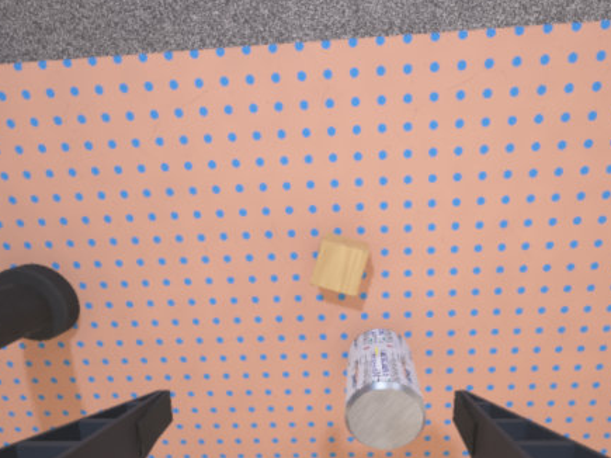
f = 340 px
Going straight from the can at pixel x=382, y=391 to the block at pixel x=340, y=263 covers 12 cm.
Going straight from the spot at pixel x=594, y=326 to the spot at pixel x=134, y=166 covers 53 cm.
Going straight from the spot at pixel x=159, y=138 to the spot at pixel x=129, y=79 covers 6 cm.
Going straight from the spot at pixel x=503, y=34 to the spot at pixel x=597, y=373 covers 38 cm.
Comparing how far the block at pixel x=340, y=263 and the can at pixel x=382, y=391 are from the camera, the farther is the block.
